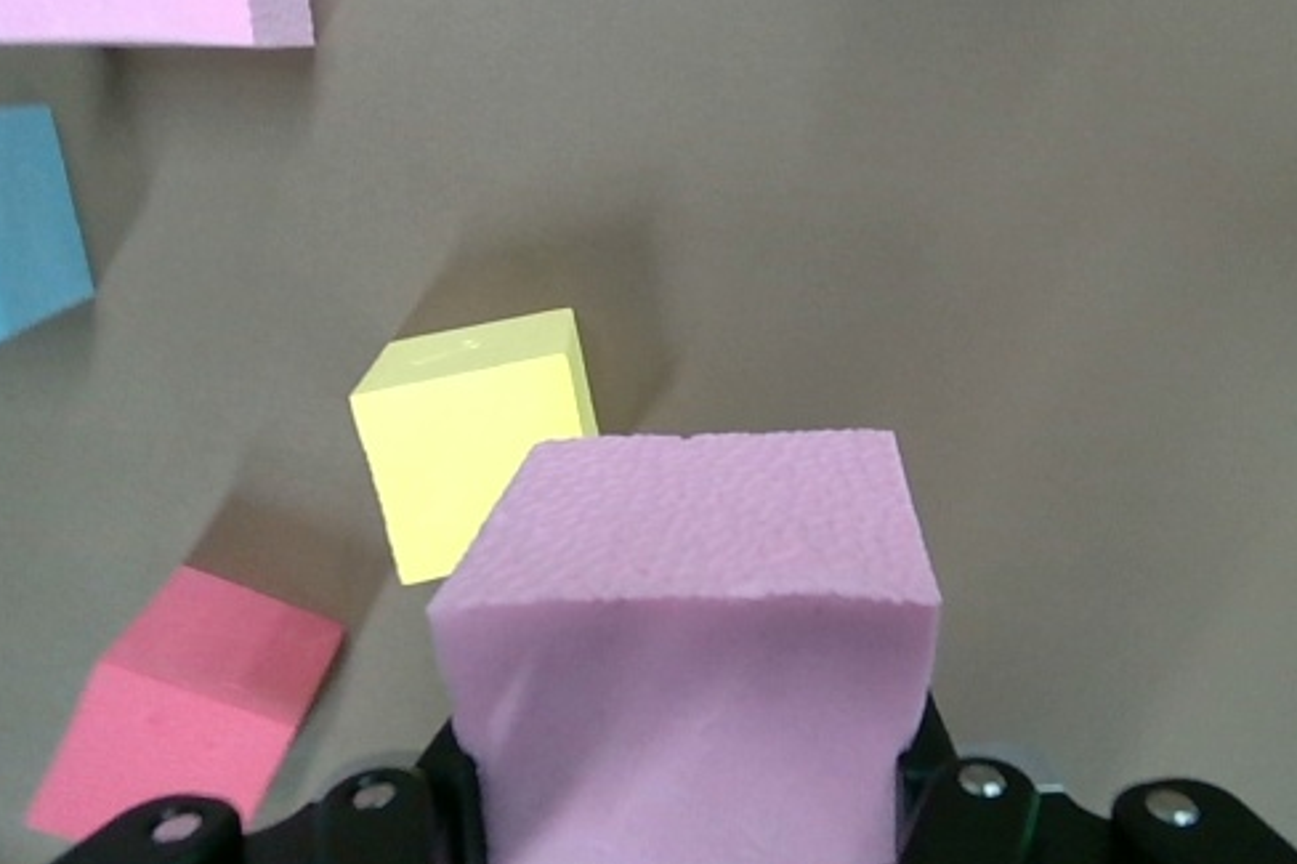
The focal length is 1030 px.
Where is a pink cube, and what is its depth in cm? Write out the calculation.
Pixel: (195, 705)
Edges: (90, 678), (276, 770)
Apparent span = sqrt((276 - 90)^2 + (770 - 678)^2) = 208 px
Actual span: about 6.0 cm
Depth = focal length * actual span / apparent span = 1030 * 6.0 / 208 = 29.7 cm
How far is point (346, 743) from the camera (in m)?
0.38
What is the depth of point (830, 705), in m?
0.12
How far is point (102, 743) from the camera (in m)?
0.30
